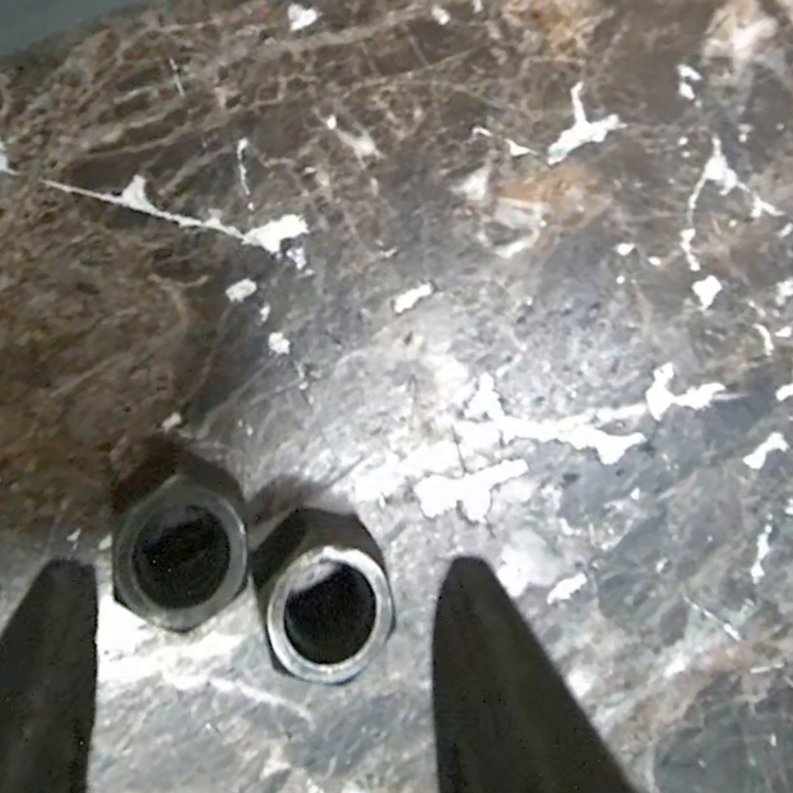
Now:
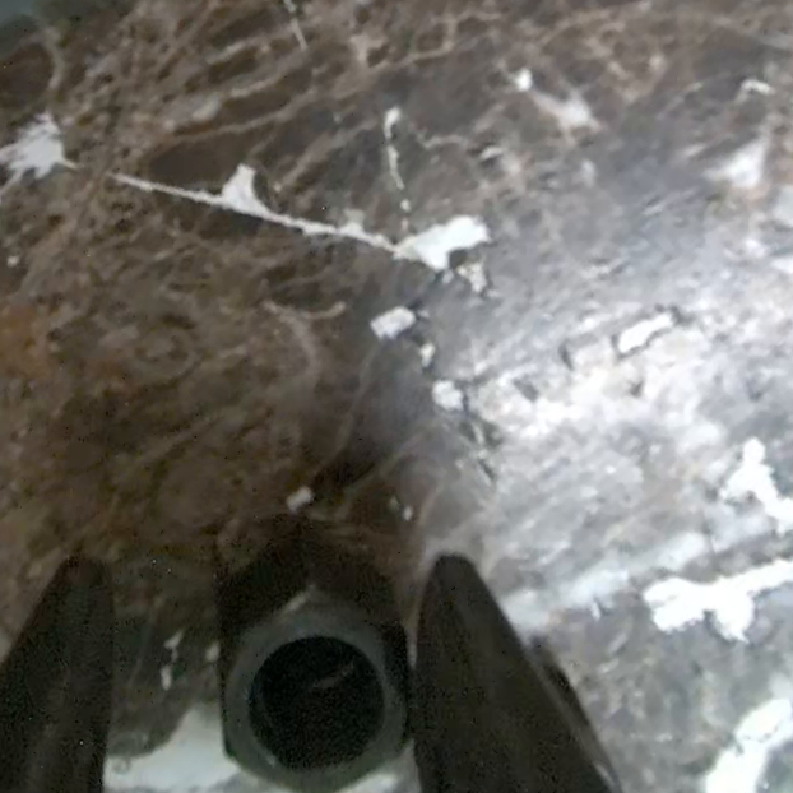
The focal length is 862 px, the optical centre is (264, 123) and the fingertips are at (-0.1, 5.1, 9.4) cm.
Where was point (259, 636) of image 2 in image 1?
[141, 507]
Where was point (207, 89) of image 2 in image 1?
[113, 121]
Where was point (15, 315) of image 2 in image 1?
out of view
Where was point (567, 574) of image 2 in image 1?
[362, 474]
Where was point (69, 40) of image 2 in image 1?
[15, 83]
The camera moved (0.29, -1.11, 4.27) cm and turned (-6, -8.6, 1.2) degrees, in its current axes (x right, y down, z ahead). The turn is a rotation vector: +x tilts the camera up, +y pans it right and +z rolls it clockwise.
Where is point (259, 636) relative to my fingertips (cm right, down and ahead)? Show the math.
In image 1: (141, 507)
Lens distortion: small
Corrected for the turn = (141, 507) rotated by (6, 8.6, -1.2) degrees = (280, 401)
Shift in y = 401 - 636 = -235 px
Pixels from centre = 401 - 123 = 278 px
Depth = (focal length · move down - pixels from centre · move ahead) / shift = (862 · (-1.11) - 278 · 4.27) / (-235) = (-956.82 - 1187.06) / (-235) = -2143.88 / (-235) = 9.1 cm
Right of the camera ≈ 0.0 cm
Down from the camera ≈ 5.1 cm
Offset = (right, down, depth) - fingertips = (0.0, 5.1, 9.1) - (-0.1, 5.1, 9.4) = (0.1, 0.0, -0.3) cm
Between the fingers? yes
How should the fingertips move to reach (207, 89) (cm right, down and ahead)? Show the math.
In image 1: (113, 121)
Lens distortion: small
Corrected for the turn = (113, 121) rotated by (6, 8.6, -1.2) degrees = (243, 33)
Shift in y = 33 - 89 = -56 px
Pixels from centre = 33 - 123 = -90 px
Depth = (focal length · move down - pixels from centre · move ahead) / shift = (862 · (-1.11) - (-90) · 4.27) / (-56) = (-956.82 - (-384.3)) / (-56) = -572.52 / (-56) = 10.2 cm
Right of the camera = (x - centre x) · depth / focal length = (207 - 264) · 10.2 / 862 = -0.7 cm
Down from the camera = (y - centre y) · depth / focal length = (89 - 123) · 10.2 / 862 = -0.4 cm
Offset = (right, down, depth) - fingertips = (-0.7, -0.4, 10.2) - (-0.1, 5.1, 9.4) = (-0.6, -5.5, 0.8) cm
Between the fingers? no
